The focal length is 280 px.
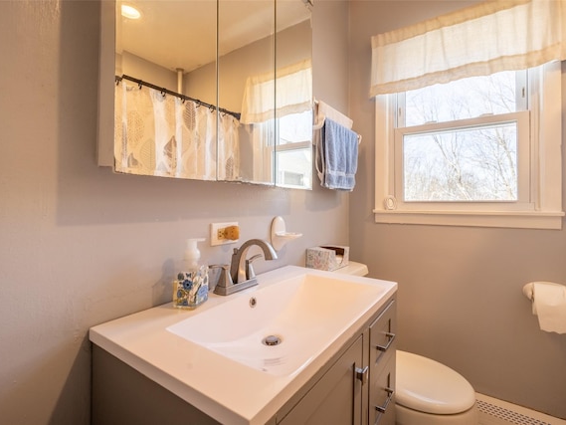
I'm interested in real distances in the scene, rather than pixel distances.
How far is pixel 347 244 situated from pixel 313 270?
0.74 meters

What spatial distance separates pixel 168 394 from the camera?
0.50m

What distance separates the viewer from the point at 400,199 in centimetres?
170

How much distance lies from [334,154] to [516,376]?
1460 mm

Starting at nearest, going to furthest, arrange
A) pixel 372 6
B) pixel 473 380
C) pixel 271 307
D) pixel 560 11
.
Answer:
pixel 271 307 < pixel 560 11 < pixel 473 380 < pixel 372 6

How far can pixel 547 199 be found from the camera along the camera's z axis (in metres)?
1.27

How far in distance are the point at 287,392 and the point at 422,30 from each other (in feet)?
6.11

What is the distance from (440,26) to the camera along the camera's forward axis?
4.84ft

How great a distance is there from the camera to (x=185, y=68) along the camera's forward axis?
836 mm

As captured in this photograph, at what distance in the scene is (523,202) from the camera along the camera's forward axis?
53.2 inches

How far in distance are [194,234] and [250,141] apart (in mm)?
401

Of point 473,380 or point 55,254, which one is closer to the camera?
point 55,254

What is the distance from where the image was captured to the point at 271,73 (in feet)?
3.77

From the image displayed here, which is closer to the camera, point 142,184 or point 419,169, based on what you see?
point 142,184

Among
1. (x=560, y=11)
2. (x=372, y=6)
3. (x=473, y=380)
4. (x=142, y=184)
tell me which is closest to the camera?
(x=142, y=184)

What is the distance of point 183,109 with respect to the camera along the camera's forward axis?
0.83 m

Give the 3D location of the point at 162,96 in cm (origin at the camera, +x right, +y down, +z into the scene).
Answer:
(-33, -32, 78)

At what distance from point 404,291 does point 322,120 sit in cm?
111

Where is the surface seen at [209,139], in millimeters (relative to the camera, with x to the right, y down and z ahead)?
(-233, -232, 903)

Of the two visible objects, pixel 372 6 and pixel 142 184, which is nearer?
pixel 142 184

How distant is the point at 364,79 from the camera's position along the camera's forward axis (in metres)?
1.79

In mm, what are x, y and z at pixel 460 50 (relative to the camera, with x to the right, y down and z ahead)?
(932, -852, 1422)

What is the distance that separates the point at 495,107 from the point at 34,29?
1.85 metres
